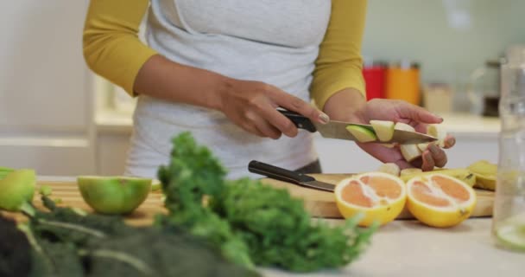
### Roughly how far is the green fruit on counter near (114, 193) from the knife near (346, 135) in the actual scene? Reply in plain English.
The segment joining the green fruit on counter near (114, 193) and the knife near (346, 135) has a length of 1.6 ft.

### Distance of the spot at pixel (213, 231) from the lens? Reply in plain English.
Relative to the camera, the spot at pixel (213, 231) sits at a depth of 3.9 ft.

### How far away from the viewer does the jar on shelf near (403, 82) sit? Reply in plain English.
The range from the camera to the jar on shelf near (403, 82) is 10.6 ft.

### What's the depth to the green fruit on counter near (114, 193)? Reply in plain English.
In this image, the depth of the green fruit on counter near (114, 193) is roughly 4.8 ft.

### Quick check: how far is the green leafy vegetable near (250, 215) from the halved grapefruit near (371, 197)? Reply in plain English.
Taking depth into account, the green leafy vegetable near (250, 215) and the halved grapefruit near (371, 197) are 1.0 ft apart.

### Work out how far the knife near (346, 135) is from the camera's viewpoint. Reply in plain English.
From the viewpoint of this photo, the knife near (346, 135) is 6.0 ft away.

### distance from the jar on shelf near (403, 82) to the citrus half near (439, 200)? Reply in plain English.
The straight-line distance between the jar on shelf near (403, 82) and the citrus half near (439, 200) is 5.7 ft.

